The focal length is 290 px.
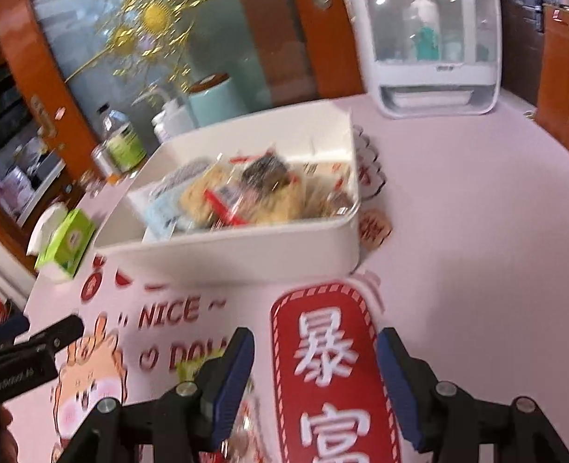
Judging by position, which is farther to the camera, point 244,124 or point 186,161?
point 186,161

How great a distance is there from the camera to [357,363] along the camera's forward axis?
0.696 ft

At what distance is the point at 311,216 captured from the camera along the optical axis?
0.29 m

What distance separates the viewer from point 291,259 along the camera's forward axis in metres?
0.25

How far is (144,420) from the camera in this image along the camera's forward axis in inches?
2.52

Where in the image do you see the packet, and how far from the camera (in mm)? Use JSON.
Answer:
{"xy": [243, 437], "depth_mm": 192}

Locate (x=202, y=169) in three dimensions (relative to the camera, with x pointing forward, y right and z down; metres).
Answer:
(0.377, -0.115, -0.086)

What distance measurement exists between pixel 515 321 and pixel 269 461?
24.9 centimetres

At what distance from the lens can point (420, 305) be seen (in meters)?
0.23

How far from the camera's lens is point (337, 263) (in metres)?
0.25

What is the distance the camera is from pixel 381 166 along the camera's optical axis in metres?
0.38

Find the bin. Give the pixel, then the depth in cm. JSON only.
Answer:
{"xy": [230, 255], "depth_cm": 26.0}

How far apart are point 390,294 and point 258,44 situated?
59.6 cm

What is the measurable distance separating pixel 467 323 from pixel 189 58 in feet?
2.33

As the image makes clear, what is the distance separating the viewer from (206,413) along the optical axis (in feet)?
0.22

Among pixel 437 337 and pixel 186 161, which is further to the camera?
pixel 186 161

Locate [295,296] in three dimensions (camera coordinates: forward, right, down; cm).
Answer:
(27.6, 1.0, 6.4)

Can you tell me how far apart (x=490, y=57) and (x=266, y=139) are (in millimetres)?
421
